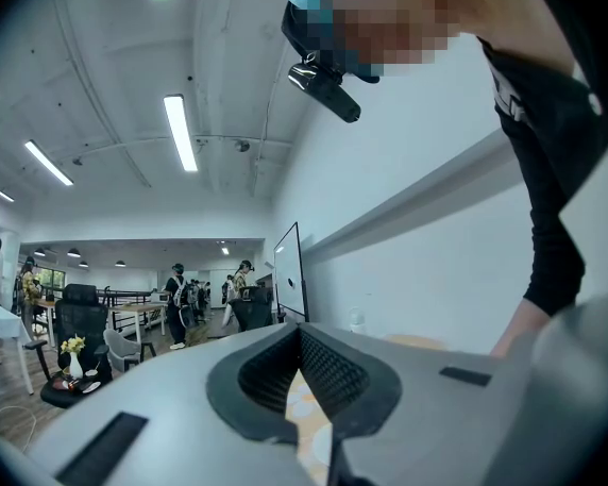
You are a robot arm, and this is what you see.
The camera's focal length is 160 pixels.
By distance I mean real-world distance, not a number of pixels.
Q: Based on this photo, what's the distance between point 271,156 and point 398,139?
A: 2.10 metres
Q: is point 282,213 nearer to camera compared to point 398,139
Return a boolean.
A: false
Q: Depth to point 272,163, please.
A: 2.39 metres
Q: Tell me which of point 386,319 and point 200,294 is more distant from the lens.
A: point 200,294
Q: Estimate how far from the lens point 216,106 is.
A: 1.45 metres
